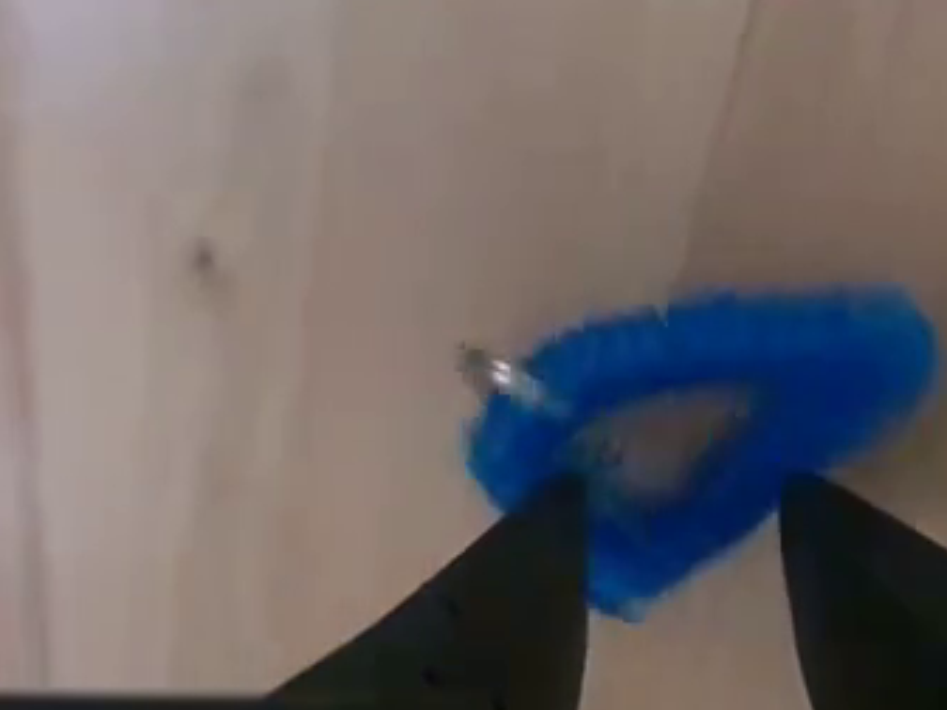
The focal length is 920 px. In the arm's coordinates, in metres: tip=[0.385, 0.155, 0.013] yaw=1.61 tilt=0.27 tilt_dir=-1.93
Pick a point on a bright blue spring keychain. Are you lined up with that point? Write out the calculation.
Bright blue spring keychain: at (815, 359)
Where the gripper would land: (697, 518)
Gap right in the picture ≈ 0.014 m
Gap up in the picture ≈ 0.021 m
Picture right, in the arm's axes = (cos(yaw), sin(yaw)) = (cos(1.61), sin(1.61)) = (-0.039, 0.999)
Picture up, in the arm's axes = (-sin(yaw), cos(yaw)) = (-0.999, -0.039)
Move = gap right × picture right + gap up × picture up = 0.014 × (-0.039, 0.999) + 0.021 × (-0.999, -0.039) = (-0.022, 0.013) m
Target = tip + move = (0.385, 0.155) + (-0.022, 0.013) = (0.363, 0.168) m
Distance to move = √((-0.022)² + 0.013²) = 0.026 m
Lined up (within 0.02 m)? 0.026 ≥ 0.02, so no
